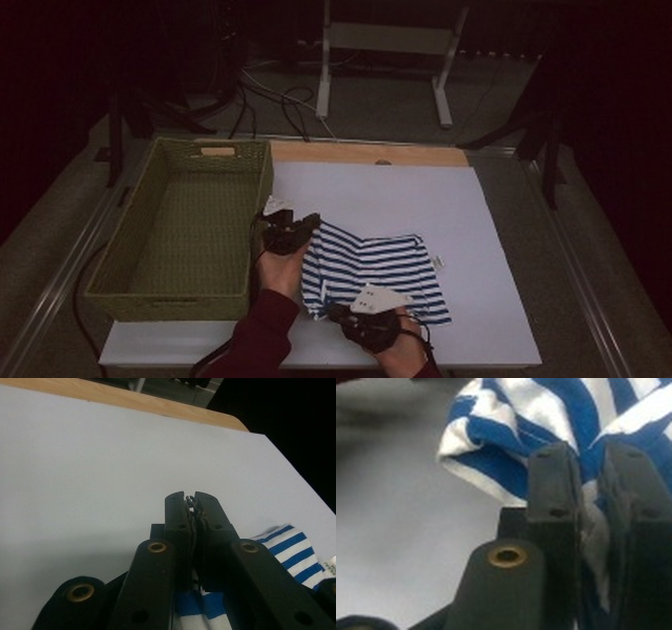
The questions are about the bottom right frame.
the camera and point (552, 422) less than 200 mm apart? yes
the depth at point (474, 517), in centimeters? 18.5 cm
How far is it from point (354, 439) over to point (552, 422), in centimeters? 12.6 cm
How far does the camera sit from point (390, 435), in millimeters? 214 mm
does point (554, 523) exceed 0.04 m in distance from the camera yes
